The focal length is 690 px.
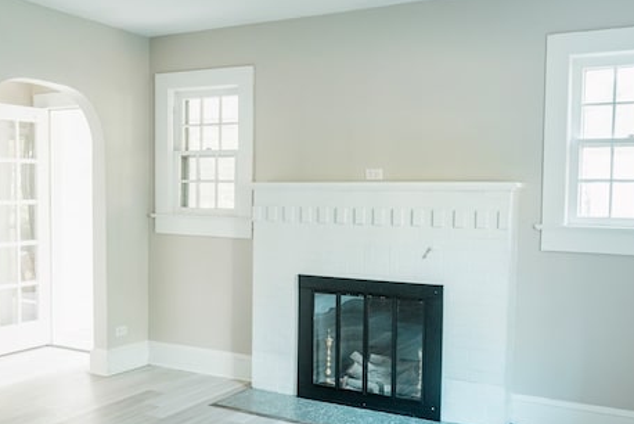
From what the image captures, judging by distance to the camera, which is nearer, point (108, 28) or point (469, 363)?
point (469, 363)

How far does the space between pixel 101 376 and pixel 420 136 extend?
3092 millimetres

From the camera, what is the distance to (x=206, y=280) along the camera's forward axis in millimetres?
5668

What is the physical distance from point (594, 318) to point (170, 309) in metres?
3.30

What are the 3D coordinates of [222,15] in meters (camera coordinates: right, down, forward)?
(-0.71, -1.46, 5.20)

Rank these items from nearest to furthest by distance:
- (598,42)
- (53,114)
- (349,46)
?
(598,42) < (349,46) < (53,114)

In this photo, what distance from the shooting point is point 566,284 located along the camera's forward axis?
4.40m

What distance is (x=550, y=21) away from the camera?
4.42 metres

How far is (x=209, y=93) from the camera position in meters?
5.68

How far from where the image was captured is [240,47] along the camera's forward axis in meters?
5.48

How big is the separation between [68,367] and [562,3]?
4.56 m

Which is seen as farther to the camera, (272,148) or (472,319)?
(272,148)

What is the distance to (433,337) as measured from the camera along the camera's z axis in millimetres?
4532

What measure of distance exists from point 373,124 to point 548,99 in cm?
118

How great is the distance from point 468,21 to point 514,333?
2048 millimetres

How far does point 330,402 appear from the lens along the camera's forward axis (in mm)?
4856

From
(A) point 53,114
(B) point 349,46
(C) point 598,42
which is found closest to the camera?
(C) point 598,42

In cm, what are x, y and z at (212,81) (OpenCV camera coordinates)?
(-84, -105, 558)

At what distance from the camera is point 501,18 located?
455 centimetres

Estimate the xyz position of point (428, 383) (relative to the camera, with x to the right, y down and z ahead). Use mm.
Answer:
(724, 1114, 4535)

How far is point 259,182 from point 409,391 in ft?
6.30

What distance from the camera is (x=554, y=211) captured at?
4.40 m

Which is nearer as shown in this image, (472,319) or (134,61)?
(472,319)
